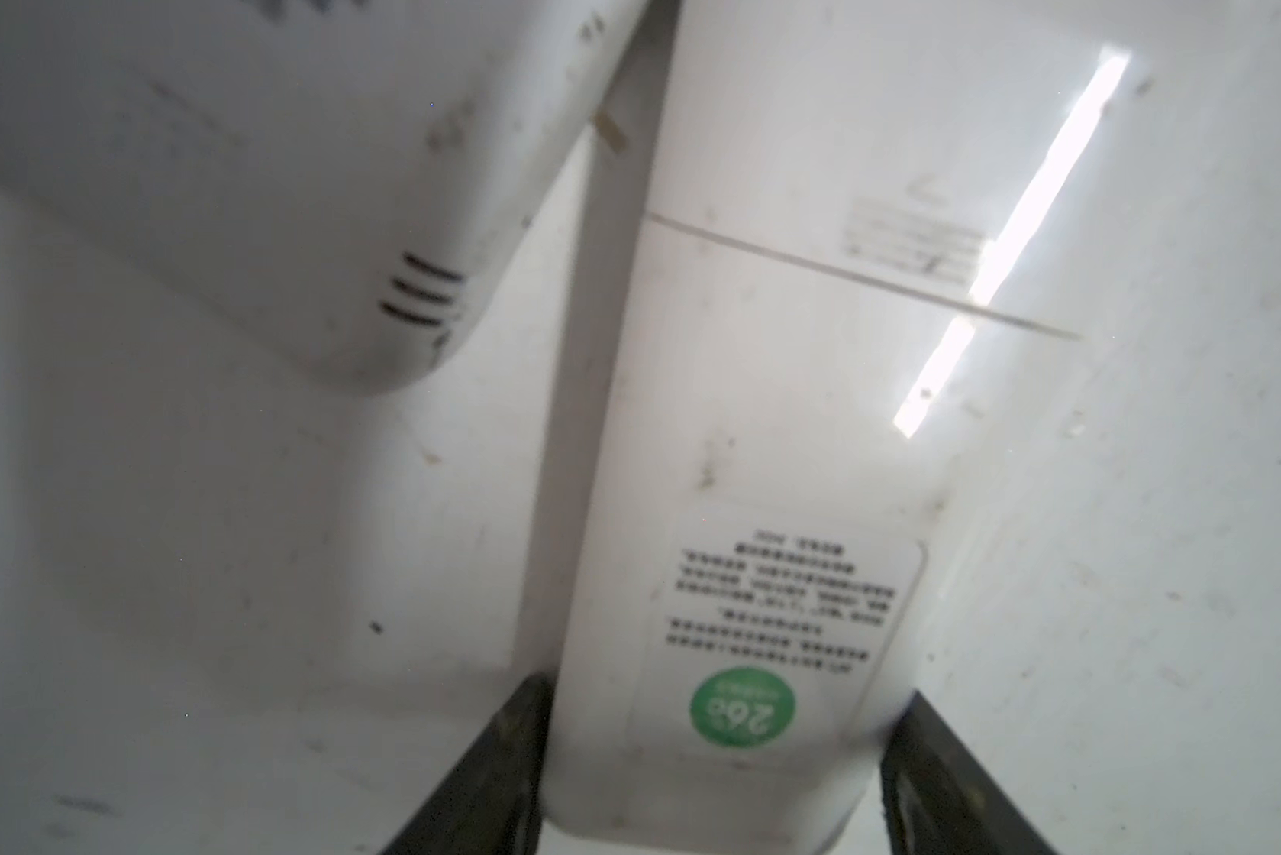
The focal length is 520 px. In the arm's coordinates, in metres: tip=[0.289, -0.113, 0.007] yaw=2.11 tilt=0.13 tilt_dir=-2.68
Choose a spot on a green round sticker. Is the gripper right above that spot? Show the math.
Green round sticker: at (740, 701)
Spot straight below the gripper: (704, 696)
Gap right in the picture ≈ 0.005 m
Gap up in the picture ≈ 0.014 m
Picture right, in the arm's axes = (cos(yaw), sin(yaw)) = (cos(2.11), sin(2.11)) = (-0.513, 0.858)
Picture up, in the arm's axes = (-sin(yaw), cos(yaw)) = (-0.858, -0.513)
Move = gap right × picture right + gap up × picture up = 0.005 × (-0.513, 0.858) + 0.014 × (-0.858, -0.513) = (-0.015, -0.003) m
New position = tip + move = (0.289, -0.113) + (-0.015, -0.003) = (0.274, -0.116) m
Length of the move = √((-0.015)² + (-0.003)²) = 0.015 m
Lined up (within 0.02 m)? 0.015 < 0.02, so yes
